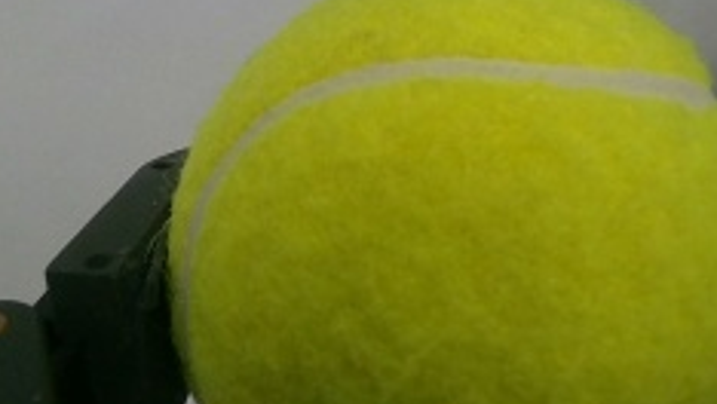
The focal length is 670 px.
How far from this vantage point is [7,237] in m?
0.17

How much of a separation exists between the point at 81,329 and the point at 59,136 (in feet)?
0.43

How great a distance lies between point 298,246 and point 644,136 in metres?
0.02

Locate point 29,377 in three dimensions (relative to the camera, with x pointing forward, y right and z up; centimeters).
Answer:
(6.1, -3.0, -1.6)

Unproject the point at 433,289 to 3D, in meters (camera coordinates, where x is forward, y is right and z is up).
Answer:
(0.042, 0.005, -0.005)

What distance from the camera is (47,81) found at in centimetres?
19.0

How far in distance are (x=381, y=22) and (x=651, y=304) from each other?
2.7 cm

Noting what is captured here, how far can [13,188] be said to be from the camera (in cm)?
17.6

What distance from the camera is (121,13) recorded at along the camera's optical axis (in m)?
0.20

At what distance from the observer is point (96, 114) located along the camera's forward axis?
0.624 feet

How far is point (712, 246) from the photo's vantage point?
4.5cm

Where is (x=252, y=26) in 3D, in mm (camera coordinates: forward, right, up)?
(216, -34, 57)

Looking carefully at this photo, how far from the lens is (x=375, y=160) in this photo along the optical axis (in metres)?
0.04

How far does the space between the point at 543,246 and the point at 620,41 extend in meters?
0.02

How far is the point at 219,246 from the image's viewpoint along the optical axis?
0.158 ft

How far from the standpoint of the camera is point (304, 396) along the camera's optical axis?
46mm

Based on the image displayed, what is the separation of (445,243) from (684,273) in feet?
0.06
